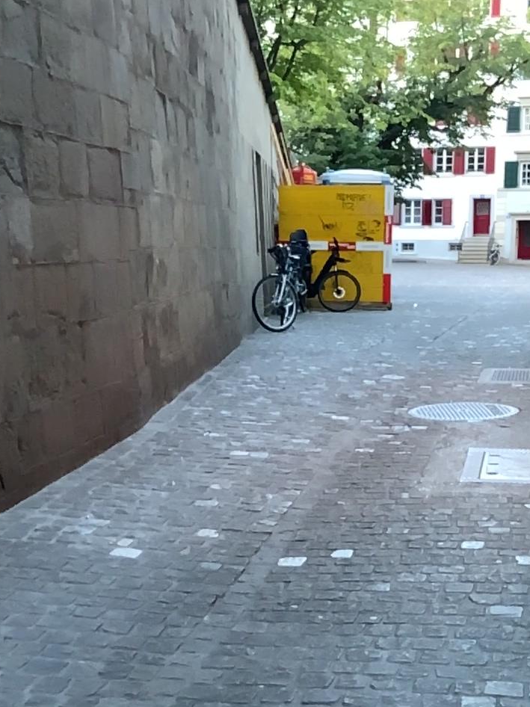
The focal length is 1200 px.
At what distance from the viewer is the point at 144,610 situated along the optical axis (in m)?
3.82

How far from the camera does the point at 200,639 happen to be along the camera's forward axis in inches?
140

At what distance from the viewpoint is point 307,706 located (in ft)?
10.0

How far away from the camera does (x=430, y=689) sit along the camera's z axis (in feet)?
10.2

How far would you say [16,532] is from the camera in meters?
4.66

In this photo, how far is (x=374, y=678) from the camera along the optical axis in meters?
3.21
